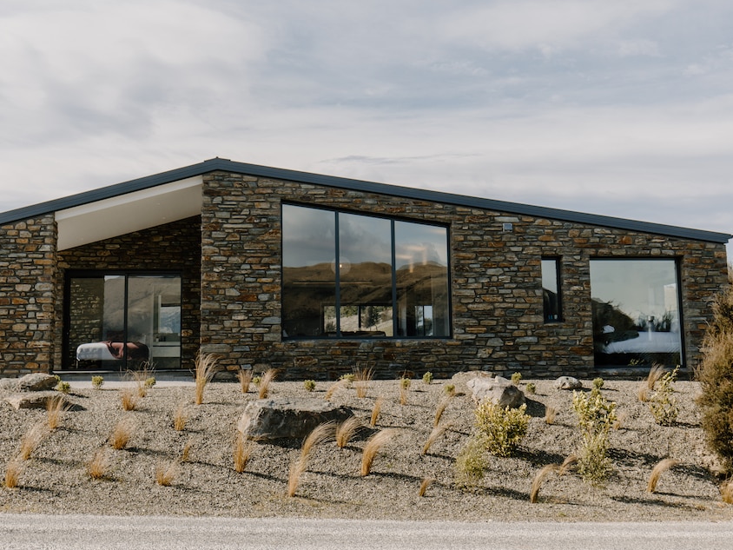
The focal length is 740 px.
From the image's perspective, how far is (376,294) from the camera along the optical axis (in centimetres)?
1408

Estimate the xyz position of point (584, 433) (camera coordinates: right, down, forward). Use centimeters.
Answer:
(285, 206, 983)

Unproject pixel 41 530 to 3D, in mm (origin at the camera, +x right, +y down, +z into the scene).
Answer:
(-2874, 2254, 6504)

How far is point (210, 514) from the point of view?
7589 millimetres

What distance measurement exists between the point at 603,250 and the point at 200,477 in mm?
9276

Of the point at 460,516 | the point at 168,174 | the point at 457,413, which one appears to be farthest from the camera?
the point at 168,174

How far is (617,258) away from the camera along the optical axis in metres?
14.7

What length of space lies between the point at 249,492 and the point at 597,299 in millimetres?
8871

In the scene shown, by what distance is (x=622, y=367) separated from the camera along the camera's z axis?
14688 mm

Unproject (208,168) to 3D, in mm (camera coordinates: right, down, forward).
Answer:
(-2911, -1945, 13400)

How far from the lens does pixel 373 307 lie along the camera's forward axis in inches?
553

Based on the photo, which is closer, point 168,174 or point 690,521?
point 690,521

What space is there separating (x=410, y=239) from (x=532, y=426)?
194 inches

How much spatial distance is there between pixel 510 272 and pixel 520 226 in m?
0.92

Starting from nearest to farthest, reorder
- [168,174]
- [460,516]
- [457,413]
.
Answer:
[460,516]
[457,413]
[168,174]

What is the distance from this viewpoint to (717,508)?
8.87 metres

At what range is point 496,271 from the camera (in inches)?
559

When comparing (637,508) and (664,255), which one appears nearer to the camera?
(637,508)

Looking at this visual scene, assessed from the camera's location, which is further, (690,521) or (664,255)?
(664,255)

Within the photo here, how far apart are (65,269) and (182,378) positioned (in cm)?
449

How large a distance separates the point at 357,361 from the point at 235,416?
414 centimetres

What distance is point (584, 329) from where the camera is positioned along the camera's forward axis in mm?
14350

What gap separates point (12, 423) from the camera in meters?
9.15
